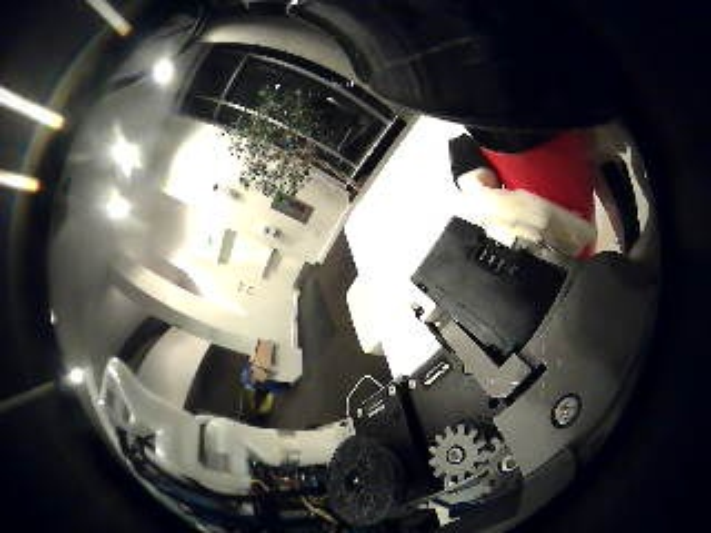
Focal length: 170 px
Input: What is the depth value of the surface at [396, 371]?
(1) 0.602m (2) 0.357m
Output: (2)
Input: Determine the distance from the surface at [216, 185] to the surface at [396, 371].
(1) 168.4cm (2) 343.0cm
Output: (2)
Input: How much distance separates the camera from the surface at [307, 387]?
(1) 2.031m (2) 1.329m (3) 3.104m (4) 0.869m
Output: (1)
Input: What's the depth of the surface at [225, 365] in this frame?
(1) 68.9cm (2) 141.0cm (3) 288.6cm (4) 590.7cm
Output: (3)
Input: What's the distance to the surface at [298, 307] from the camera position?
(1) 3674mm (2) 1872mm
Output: (1)
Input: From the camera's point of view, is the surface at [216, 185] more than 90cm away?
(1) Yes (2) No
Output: (1)
